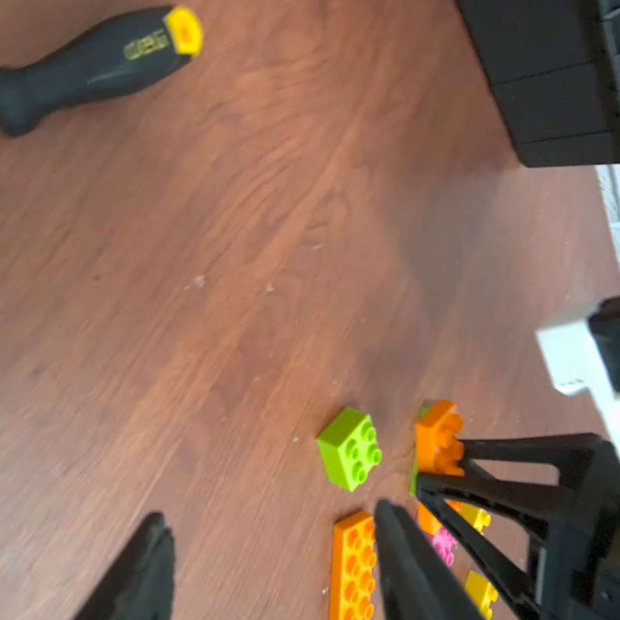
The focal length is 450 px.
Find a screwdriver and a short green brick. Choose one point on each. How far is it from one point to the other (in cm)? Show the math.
Screwdriver: pixel (138, 45), depth ~ 17.6 cm
Short green brick: pixel (346, 443), depth ~ 27.3 cm
Difference across the image ~ 20.4 cm
Depth difference = 27.3 - 17.6 = 9.7 cm
Total distance = sqrt(difference across the image**2 + depth difference**2) = sqrt(20.4**2 + 9.7**2) = 22.6 cm
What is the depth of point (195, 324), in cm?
22.5
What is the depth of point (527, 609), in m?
0.242
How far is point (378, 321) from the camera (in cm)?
31.9
